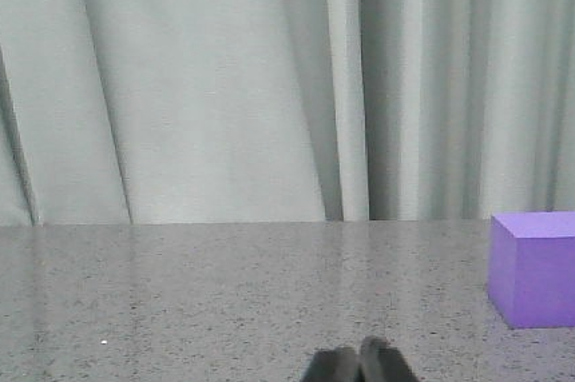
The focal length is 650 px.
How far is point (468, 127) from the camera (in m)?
0.678
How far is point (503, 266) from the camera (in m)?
0.428
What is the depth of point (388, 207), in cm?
69.0
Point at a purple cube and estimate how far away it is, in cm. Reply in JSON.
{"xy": [551, 257], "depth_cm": 39.8}
